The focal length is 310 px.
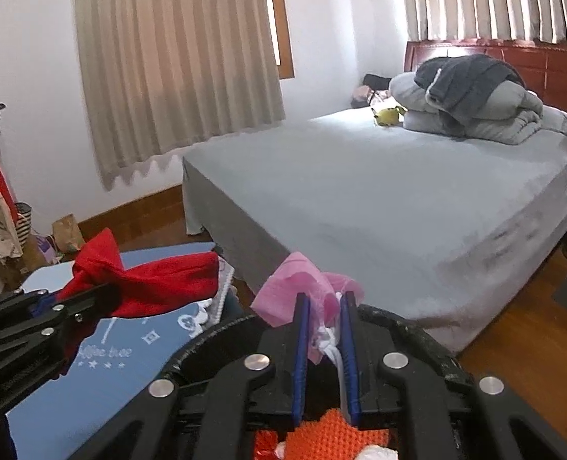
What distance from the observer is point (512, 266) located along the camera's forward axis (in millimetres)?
702

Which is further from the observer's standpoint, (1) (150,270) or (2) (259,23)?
(2) (259,23)

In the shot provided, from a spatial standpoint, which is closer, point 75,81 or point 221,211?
point 221,211

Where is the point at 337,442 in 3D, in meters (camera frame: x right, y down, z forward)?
(0.052, 0.240, 0.289)

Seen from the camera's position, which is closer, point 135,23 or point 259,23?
point 135,23

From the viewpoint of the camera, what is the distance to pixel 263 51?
2227mm

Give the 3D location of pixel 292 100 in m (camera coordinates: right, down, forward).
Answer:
(0.057, -1.146, 2.610)

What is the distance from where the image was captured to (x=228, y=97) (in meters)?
2.239

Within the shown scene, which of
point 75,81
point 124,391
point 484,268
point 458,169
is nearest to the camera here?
point 124,391

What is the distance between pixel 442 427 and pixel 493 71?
1.533m

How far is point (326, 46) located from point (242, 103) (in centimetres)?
105.5

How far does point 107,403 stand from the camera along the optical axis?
0.316m

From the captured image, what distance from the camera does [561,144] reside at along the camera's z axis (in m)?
0.986

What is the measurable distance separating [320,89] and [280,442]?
2.871m

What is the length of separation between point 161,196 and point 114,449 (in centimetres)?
249.0

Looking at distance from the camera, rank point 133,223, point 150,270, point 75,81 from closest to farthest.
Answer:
point 150,270 → point 75,81 → point 133,223

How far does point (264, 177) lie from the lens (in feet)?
3.660

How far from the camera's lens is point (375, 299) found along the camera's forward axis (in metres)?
0.515

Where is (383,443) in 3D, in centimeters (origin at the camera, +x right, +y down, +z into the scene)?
(9.8, 23.0, 26.4)

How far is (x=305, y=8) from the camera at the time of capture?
2340 millimetres

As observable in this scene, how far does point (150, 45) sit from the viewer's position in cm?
183.4

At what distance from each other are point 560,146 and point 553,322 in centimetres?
81.9

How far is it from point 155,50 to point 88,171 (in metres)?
1.010
